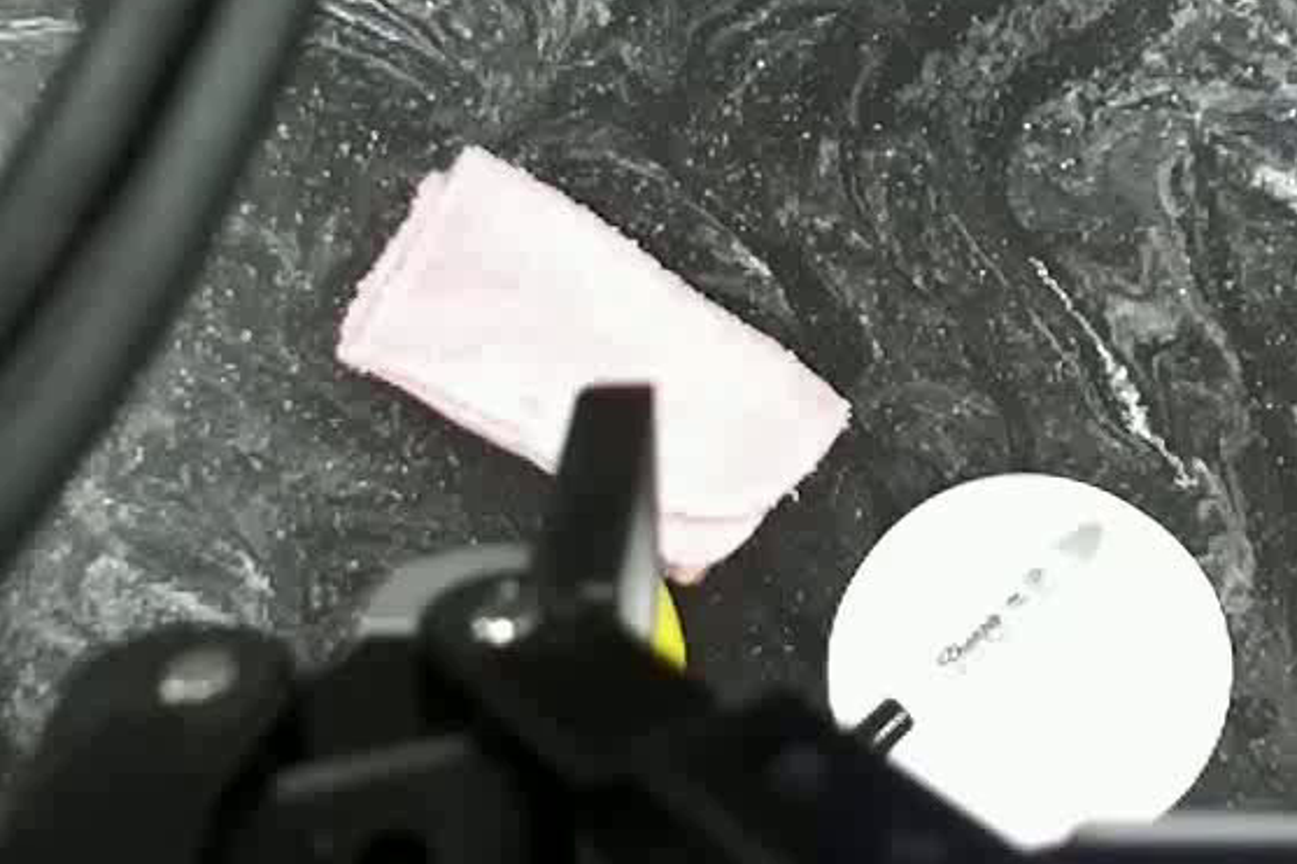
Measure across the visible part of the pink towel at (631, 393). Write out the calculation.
Actual size ~ 14.2 cm
Endpoints: (393, 240), (786, 493)
Size in pixels = sqrt((786 - 393)**2 + (493 - 240)**2) = 467 px
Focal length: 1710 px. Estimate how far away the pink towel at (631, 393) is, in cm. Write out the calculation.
Distance from the camera = focal length * actual size / size in pixels = 1710 * 14.2 / 467 = 52.0 cm
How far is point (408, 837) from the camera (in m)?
0.113
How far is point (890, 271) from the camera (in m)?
0.537
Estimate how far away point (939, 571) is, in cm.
51.6
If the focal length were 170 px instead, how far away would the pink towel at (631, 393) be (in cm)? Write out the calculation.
Distance from the camera = focal length * actual size / size in pixels = 170 * 14.2 / 467 = 5.2 cm
